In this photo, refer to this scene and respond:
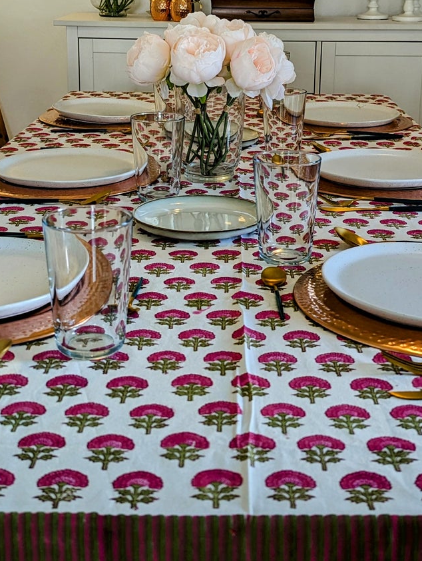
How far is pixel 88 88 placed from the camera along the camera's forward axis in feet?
10.6

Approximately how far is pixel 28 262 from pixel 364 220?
53cm

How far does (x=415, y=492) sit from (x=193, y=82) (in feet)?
2.72

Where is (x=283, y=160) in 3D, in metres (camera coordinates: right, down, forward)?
(0.09, -0.15, 1.11)

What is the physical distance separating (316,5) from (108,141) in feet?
6.46

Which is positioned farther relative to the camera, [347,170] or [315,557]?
[347,170]

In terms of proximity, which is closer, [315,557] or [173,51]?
[315,557]

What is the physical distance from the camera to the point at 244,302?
1.08 m

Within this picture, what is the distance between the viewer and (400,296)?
105 centimetres

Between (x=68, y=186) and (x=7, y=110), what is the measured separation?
7.74 ft

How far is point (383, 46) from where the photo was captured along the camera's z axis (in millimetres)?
3234

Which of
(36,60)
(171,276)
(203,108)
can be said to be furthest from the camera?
(36,60)

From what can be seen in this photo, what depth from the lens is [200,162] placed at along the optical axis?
5.13 ft

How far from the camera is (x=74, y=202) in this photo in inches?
58.8

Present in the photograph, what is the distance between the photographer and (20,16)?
11.6 feet

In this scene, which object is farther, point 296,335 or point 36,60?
point 36,60

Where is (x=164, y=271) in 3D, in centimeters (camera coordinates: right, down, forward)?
(-6, -1, 118)

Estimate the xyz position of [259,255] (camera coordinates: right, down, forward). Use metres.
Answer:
(0.07, -0.04, 1.24)

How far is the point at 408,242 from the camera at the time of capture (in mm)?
1199

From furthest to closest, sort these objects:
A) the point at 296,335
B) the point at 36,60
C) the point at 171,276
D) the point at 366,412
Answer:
the point at 36,60 → the point at 171,276 → the point at 296,335 → the point at 366,412

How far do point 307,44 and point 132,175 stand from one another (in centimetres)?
183

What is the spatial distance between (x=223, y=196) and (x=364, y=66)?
2.00 meters

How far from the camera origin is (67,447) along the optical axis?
30.5 inches
